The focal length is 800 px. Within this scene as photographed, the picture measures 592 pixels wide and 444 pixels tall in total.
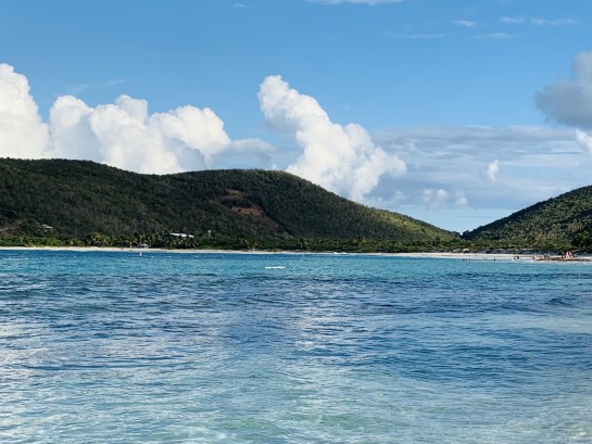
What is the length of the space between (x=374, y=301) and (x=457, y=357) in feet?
82.5

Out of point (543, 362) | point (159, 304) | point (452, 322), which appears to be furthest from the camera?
point (159, 304)

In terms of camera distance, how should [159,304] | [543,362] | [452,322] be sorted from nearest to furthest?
[543,362] → [452,322] → [159,304]

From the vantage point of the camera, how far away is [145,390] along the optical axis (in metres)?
15.1

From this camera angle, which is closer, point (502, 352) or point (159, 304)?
point (502, 352)

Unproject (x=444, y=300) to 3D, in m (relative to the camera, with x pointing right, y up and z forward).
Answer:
(8.62, -4.55, 45.73)

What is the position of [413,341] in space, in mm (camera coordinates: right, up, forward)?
(3542, -3624, 23904)

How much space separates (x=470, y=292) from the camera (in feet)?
177

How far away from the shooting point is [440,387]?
50.2 feet

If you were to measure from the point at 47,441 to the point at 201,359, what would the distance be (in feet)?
28.2

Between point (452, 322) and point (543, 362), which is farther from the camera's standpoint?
point (452, 322)

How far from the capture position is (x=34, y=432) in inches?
457

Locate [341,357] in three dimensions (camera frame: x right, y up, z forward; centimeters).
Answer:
(116, -342, 2007)

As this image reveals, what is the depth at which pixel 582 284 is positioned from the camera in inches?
2479

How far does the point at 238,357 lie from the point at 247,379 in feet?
11.8

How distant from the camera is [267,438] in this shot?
11116 millimetres

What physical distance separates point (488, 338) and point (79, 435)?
16099mm

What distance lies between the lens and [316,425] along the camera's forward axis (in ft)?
39.2

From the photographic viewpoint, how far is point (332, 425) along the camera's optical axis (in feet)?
39.2

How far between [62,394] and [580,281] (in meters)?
62.3

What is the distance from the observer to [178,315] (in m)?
33.6

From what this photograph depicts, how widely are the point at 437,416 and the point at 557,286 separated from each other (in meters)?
52.6
